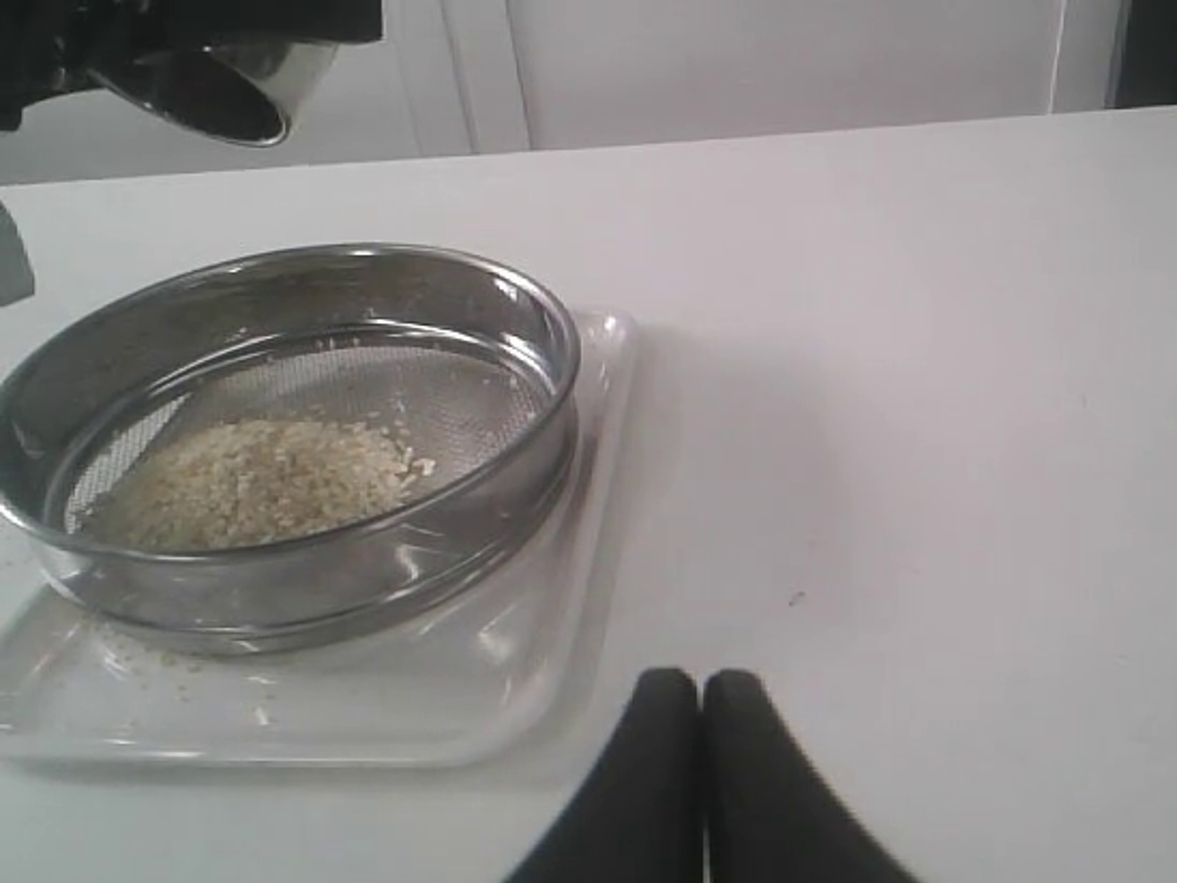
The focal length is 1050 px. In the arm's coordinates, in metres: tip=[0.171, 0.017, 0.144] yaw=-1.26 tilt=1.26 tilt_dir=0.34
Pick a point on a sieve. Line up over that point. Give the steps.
Sieve: pixel (440, 348)
Going straight down, the gripper lands: below the picture
Offset right in the picture ≈ -0.117 m
Offset up in the picture ≈ 0.331 m
Picture right, in the arm's axes = (cos(yaw), sin(yaw)) = (cos(-1.26), sin(-1.26)) = (0.306, -0.952)
Picture up, in the arm's axes = (-sin(yaw), cos(yaw)) = (0.952, 0.306)
Move = offset right × picture right + offset up × picture up = -0.117 × (0.306, -0.952) + 0.331 × (0.952, 0.306) = (0.279, 0.213) m
New position = tip + move = (0.171, 0.017) + (0.279, 0.213) = (0.450, 0.230) m
Distance to move = √(0.279² + 0.213²) = 0.351 m
Lined up to begin with (within 0.02 m)? 0.351 ≥ 0.02, so no
